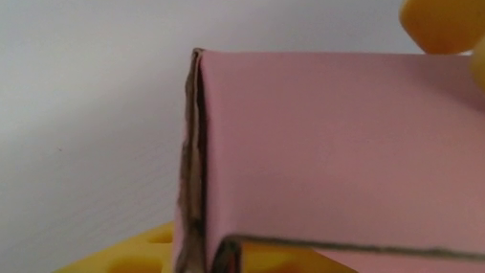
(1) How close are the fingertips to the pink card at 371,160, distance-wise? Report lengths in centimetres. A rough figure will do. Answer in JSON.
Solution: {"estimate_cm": 4}
